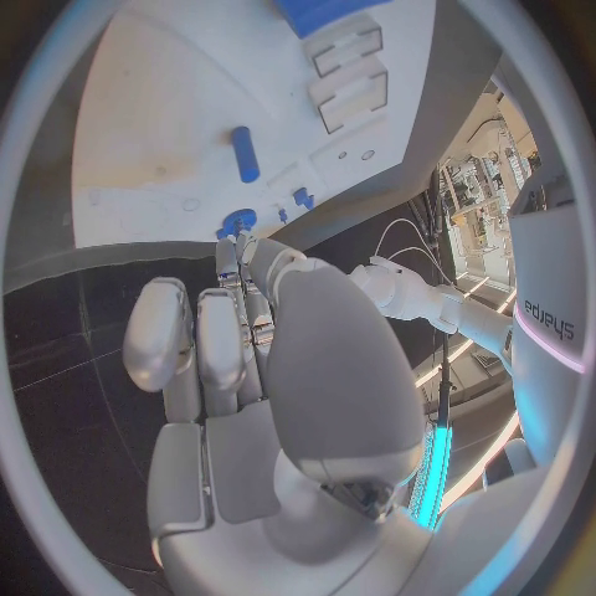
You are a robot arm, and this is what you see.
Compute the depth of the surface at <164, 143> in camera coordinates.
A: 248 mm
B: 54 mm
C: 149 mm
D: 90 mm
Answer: D: 90 mm
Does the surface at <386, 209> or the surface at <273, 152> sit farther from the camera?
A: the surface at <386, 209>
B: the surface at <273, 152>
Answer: A: the surface at <386, 209>
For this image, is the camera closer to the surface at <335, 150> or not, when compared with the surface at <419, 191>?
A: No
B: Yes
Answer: B: Yes
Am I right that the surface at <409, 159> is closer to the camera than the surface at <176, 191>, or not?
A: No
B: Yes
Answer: A: No
